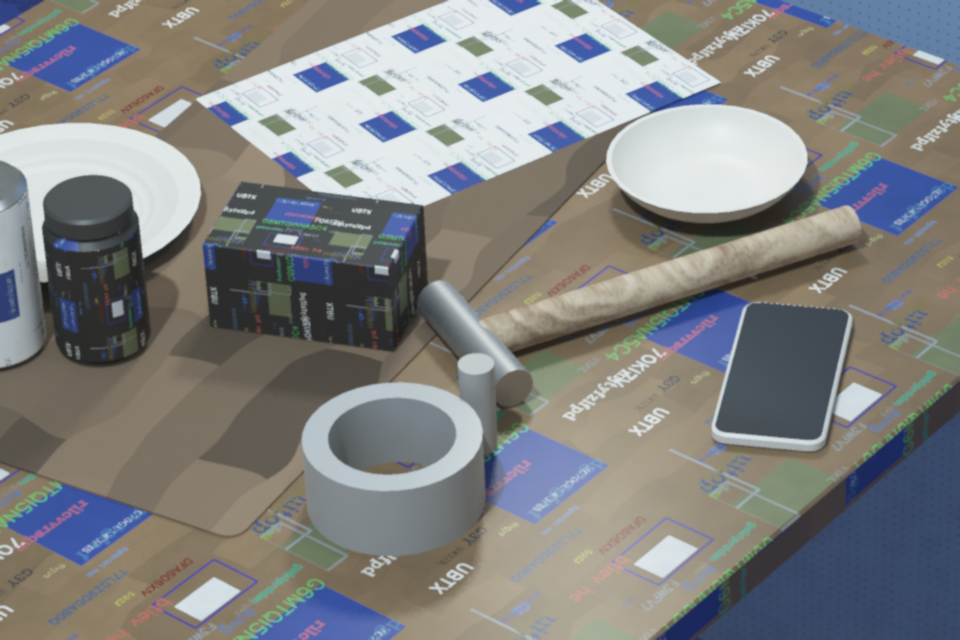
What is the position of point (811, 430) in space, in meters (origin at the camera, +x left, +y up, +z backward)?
(-0.200, -0.067, -2.320)

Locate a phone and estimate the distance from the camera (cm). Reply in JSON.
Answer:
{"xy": [782, 377], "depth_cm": 236.5}

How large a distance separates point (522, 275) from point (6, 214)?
0.34 meters

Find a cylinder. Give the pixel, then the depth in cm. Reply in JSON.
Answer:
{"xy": [480, 394], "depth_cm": 230.0}

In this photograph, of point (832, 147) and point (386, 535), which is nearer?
point (386, 535)

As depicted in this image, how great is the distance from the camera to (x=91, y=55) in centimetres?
272.9

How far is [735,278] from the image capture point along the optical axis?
8.046 feet

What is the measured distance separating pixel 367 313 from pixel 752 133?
33.1 cm

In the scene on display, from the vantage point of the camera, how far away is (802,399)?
2346mm

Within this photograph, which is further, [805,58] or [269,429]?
[805,58]

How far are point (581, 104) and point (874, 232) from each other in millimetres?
251

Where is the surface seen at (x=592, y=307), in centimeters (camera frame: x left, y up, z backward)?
(-7.0, 0.8, -241.2)

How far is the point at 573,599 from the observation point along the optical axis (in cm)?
221.0

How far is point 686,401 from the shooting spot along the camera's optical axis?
236.3 cm

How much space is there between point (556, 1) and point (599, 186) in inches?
9.59

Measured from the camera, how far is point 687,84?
2663mm

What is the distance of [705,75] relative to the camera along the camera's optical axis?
2.67 m

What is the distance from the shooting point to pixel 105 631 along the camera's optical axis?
2203mm
